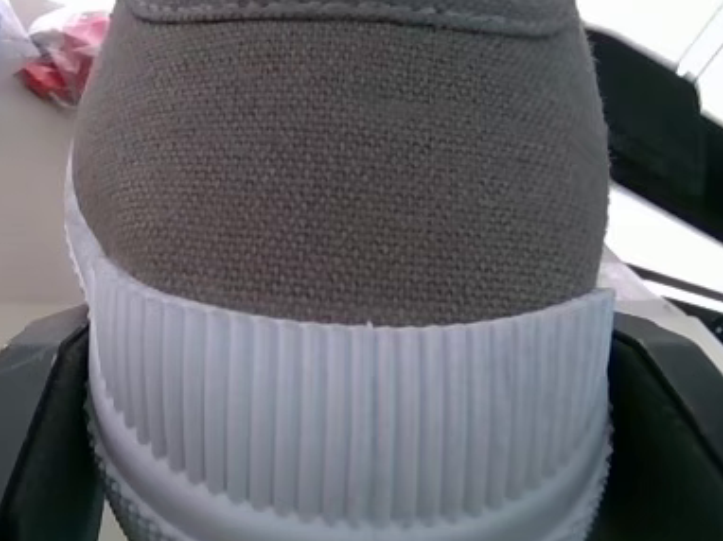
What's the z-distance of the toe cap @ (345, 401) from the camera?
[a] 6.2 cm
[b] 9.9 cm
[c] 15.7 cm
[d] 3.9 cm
a
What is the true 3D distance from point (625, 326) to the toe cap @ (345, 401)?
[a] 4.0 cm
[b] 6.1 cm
a
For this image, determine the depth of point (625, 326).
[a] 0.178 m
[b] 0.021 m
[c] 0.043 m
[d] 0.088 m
d
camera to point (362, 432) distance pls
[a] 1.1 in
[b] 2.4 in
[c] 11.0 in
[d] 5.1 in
b
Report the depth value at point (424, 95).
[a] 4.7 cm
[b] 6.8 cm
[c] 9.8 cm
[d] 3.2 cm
b
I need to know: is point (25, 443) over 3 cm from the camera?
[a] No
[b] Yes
b
